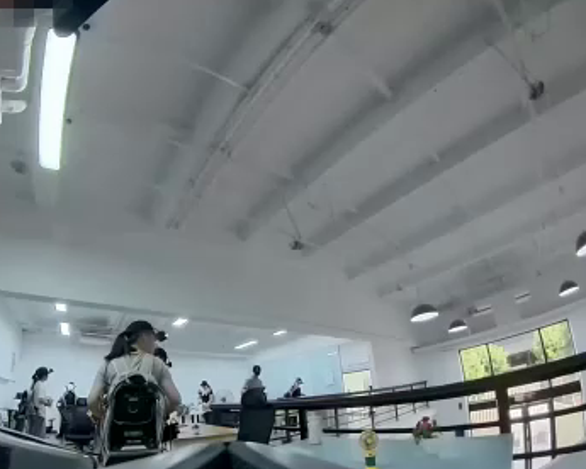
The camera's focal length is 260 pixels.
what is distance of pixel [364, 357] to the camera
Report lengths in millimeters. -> Roughly 5168 mm from the viewpoint.
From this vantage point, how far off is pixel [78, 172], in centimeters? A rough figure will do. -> Around 231 cm.
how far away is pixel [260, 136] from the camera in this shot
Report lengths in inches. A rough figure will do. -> About 112 in.
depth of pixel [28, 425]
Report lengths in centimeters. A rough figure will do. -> It's 158 cm away.
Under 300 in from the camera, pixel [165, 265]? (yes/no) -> yes
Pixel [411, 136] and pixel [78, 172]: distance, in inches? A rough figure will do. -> About 154 in.
